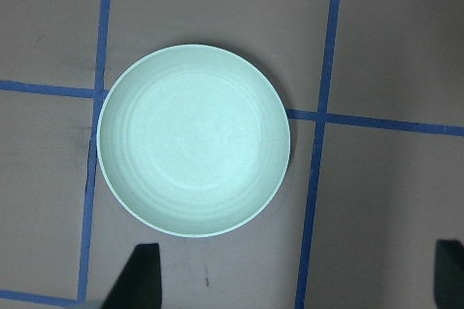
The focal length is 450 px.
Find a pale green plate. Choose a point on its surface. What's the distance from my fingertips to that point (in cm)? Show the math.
Where the fingertips would meet: at (294, 252), depth ~ 16.0 cm
Pale green plate: at (193, 127), depth ~ 48.6 cm
Ahead = object depth - fingertip depth = 48.6 - 16.0 = 32.6 cm
Right of the fingertips ~ -8.5 cm
Down from the fingertips ~ -1.6 cm
Straight-line distance = sqrt(ahead**2 + right**2 + down**2) = sqrt(32.6**2 + (-8.5)**2 + (-1.6)**2) = 33.7 cm
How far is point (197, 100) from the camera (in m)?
0.484
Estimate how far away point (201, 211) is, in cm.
48.7
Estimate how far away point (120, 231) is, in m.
0.500
